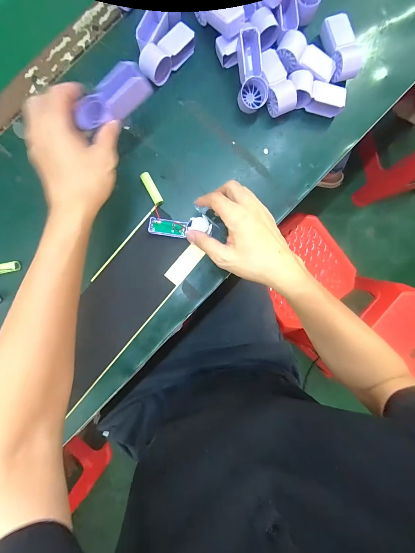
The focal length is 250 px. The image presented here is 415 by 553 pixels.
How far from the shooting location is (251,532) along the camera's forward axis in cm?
20.7

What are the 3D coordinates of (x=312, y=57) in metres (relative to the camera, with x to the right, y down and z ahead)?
(0.157, -0.328, 0.375)

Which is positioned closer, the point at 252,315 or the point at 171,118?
the point at 171,118

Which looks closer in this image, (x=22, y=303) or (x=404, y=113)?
(x=22, y=303)

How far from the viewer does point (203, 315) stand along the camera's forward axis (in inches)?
22.36

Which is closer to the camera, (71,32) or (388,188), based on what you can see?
(71,32)

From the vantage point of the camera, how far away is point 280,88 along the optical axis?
0.373 metres

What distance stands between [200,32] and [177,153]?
0.191 meters

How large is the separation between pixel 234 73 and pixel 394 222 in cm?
118.1

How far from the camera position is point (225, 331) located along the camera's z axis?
0.558 m

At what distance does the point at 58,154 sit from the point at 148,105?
19.9 centimetres

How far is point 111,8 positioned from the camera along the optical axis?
0.387 m

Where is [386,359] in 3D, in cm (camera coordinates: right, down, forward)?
(24.1, 11.2, 33.7)

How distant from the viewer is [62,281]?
10.38 inches

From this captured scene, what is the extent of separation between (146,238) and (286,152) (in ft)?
0.852

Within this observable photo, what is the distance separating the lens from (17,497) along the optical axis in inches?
8.17

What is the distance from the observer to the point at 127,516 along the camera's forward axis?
24.7cm

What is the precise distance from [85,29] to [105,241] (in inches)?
12.80

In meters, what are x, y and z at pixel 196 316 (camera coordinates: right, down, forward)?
(-0.025, 0.091, 0.566)

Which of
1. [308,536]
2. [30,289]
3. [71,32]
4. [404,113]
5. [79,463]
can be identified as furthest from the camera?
[404,113]

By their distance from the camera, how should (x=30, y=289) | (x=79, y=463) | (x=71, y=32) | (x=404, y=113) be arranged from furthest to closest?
(x=404, y=113) > (x=79, y=463) > (x=71, y=32) > (x=30, y=289)

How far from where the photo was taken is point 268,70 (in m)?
0.376

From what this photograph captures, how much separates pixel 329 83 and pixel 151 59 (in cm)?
27.1
